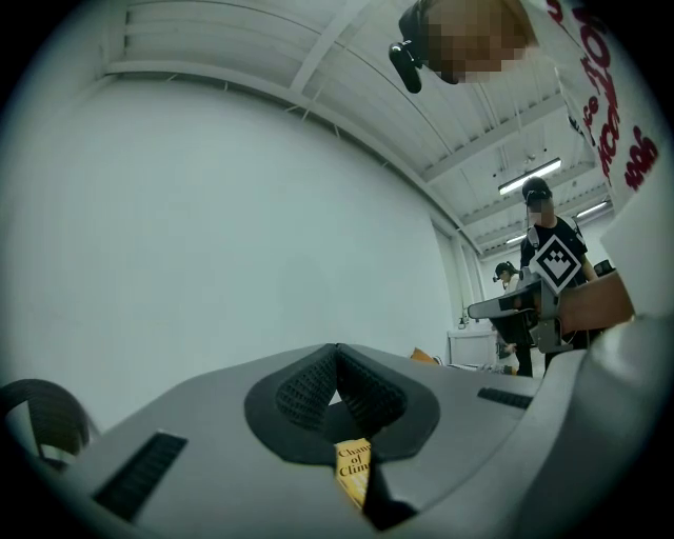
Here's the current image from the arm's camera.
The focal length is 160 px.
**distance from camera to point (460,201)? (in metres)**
2.344 metres

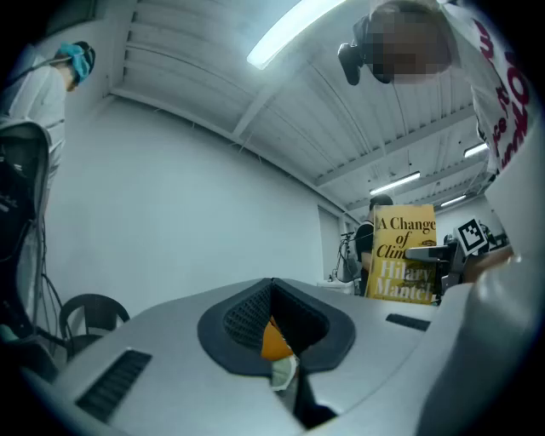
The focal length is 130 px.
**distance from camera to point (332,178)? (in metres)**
2.371 metres

